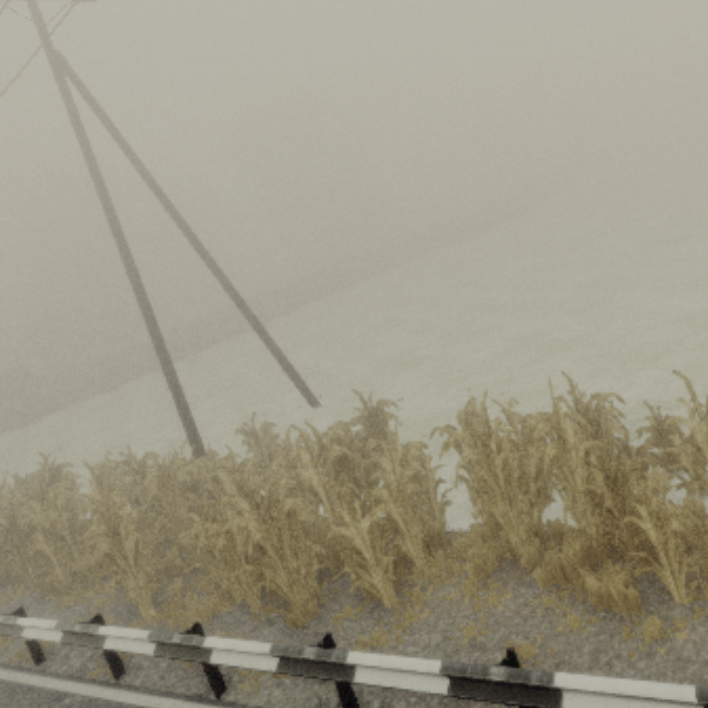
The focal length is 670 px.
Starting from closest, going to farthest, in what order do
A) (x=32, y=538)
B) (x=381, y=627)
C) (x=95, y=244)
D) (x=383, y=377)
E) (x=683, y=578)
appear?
(x=683, y=578) < (x=381, y=627) < (x=32, y=538) < (x=383, y=377) < (x=95, y=244)

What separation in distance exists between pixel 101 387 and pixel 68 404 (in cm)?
193

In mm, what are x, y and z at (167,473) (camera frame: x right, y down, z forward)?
(-3393, 2090, 13267)

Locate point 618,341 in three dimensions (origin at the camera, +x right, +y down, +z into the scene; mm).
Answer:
(6782, -384, 16733)

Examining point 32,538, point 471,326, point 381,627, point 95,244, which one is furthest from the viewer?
point 95,244

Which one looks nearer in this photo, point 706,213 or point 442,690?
point 442,690

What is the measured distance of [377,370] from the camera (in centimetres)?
2330

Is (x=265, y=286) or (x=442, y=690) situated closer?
(x=442, y=690)

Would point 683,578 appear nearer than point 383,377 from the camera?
Yes

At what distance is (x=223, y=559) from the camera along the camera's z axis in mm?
9949

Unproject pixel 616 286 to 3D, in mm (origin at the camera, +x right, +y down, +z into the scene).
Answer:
(8971, -2354, 22075)

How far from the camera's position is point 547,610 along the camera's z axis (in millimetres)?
7505

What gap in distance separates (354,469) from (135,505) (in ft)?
21.1

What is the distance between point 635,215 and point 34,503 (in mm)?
31482

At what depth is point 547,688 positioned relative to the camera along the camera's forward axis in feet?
17.2

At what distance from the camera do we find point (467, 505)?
11565mm

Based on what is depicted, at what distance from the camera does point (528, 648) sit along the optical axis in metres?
6.95
